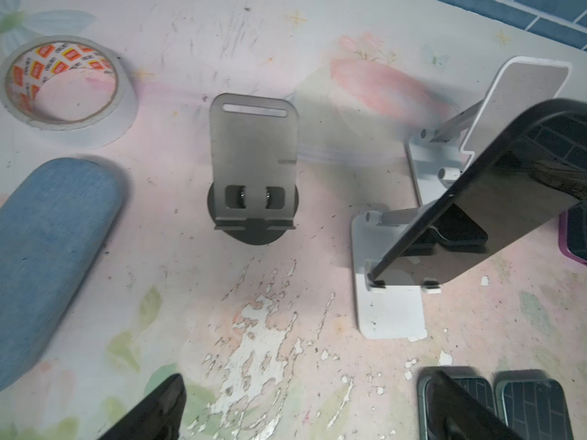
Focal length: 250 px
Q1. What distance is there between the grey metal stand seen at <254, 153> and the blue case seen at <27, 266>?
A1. 16.9cm.

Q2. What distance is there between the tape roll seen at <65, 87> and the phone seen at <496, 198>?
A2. 35.8cm.

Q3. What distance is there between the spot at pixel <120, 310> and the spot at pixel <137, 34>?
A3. 26.6cm.

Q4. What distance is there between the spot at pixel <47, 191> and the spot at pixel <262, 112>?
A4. 16.5cm.

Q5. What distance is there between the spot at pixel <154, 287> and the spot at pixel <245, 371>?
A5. 10.0cm.

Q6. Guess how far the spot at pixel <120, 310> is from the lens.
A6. 19.9cm.

